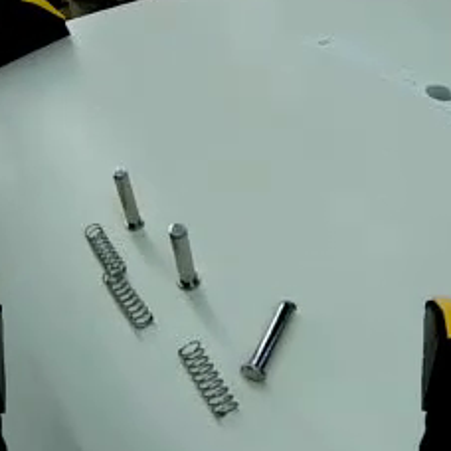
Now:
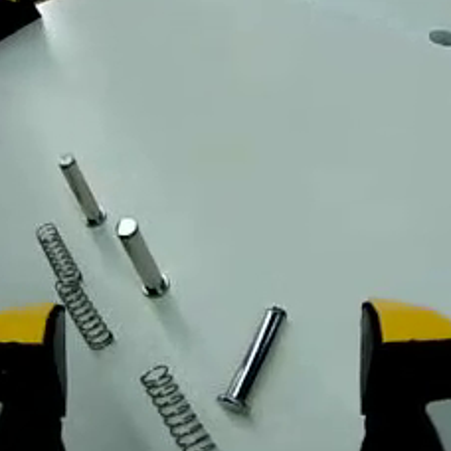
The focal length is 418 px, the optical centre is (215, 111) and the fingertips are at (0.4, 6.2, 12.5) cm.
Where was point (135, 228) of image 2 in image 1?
[184, 231]
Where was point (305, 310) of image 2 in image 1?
[311, 306]
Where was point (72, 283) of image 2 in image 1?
[117, 274]
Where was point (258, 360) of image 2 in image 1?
[272, 342]
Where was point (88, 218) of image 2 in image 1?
[128, 222]
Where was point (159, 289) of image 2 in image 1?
[191, 283]
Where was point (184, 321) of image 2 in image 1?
[212, 309]
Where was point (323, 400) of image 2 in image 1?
[327, 375]
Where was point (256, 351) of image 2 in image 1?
[270, 334]
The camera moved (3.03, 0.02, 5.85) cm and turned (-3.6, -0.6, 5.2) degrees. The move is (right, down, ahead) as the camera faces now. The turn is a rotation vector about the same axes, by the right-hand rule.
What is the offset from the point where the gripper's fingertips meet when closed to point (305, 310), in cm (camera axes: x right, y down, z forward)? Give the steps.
In image 1: (311, 306)
Lens distortion: significant, but it mostly cancels in the depth
Corrected for the turn = (311, 306) rotated by (3.6, 0.6, -5.2) degrees = (329, 266)
Parallax in y = 266 - 310 = -44 px
Pixels from centre = 266 - 111 = 155 px
Depth = (focal length * move down - pixels from centre * move ahead) / parallax = (418 * 0.02 - 155 * 5.85) / (-44) = (8.36 - 906.75) / (-44) = -898.39 / (-44) = 20.4 cm
Right of the camera ~ 4.9 cm
Down from the camera ~ 10.8 cm
From the fingertips = (right, down, depth) - fingertips = (4.9, 10.8, 20.4) - (0.4, 6.2, 12.5) = (4.5, 4.6, 7.9) cm
Between the fingers? no
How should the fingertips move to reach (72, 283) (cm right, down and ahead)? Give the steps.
In image 1: (117, 274)
Lens distortion: too large to triangulate
Depth ~ 23.2 cm
Right of the camera ~ -8.9 cm
Down from the camera ~ 10.7 cm
From the fingertips = (right, down, depth) - fingertips = (-8.9, 10.7, 23.2) - (0.4, 6.2, 12.5) = (-9.3, 4.5, 10.7) cm
Between the fingers? no
